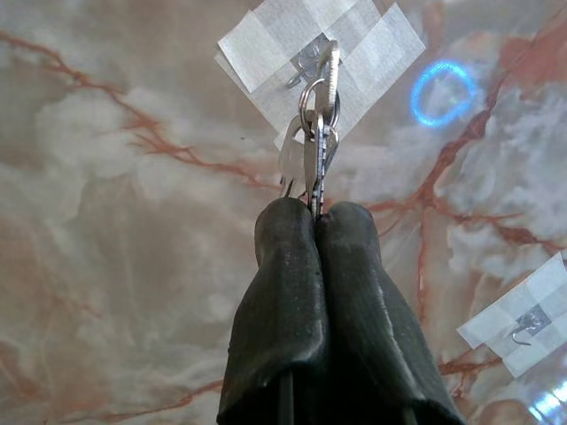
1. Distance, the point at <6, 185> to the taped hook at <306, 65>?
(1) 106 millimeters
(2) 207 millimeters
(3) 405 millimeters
(2)
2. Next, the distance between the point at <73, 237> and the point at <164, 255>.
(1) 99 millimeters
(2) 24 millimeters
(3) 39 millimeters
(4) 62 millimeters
(4)
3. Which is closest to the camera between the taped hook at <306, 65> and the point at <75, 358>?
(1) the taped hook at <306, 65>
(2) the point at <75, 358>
(1)
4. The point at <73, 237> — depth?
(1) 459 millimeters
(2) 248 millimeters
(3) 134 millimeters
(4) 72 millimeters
(2)
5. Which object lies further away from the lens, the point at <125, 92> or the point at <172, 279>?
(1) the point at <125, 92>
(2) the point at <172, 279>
(2)
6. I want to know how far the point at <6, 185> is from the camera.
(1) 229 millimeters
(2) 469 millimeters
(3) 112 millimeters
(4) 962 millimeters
(1)
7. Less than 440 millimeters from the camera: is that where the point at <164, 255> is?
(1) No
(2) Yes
(2)
